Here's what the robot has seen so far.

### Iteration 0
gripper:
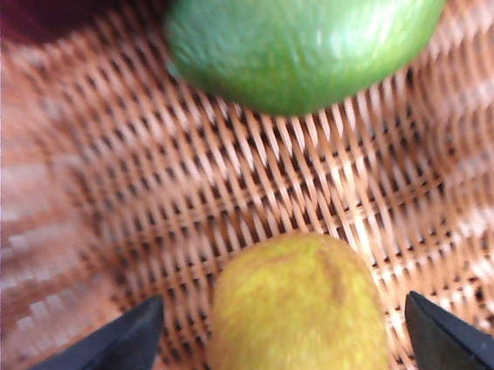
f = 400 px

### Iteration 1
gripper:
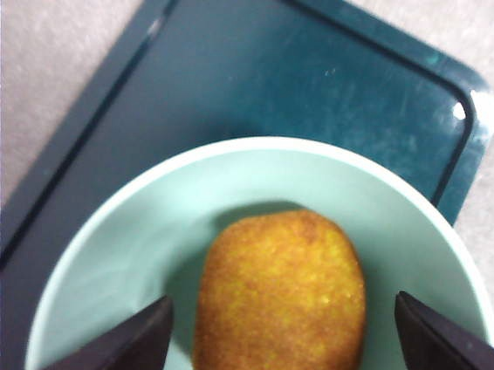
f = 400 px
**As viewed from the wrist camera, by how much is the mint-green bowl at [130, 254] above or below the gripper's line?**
Up by 1.5cm

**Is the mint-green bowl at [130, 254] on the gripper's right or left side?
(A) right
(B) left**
(B)

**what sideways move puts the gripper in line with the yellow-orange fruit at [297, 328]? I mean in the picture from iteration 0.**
Right by 0.2cm

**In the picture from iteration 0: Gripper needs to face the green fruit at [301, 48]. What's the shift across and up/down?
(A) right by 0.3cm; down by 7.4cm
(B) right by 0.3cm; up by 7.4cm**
(B)

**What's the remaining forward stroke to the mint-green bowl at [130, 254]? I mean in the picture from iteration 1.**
0.6cm

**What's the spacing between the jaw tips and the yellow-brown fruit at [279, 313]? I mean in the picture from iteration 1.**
0.7cm

